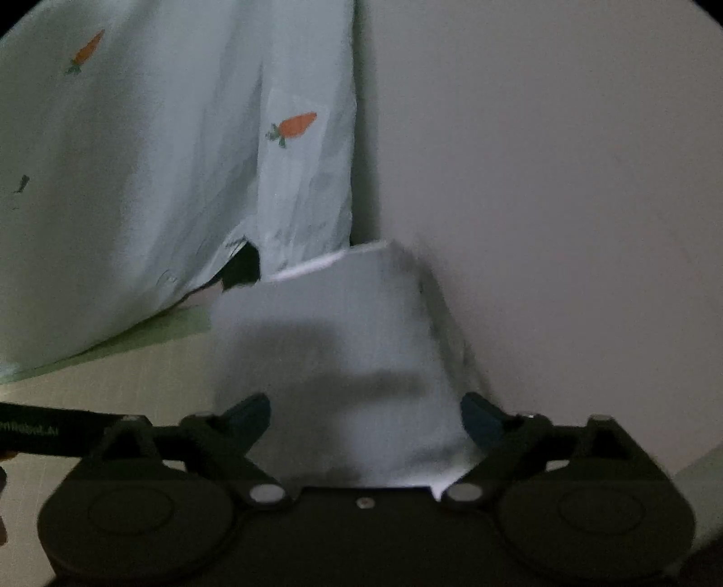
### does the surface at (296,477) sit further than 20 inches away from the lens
No

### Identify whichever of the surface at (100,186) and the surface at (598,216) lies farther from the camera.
surface at (100,186)

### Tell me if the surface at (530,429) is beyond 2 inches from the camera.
Yes

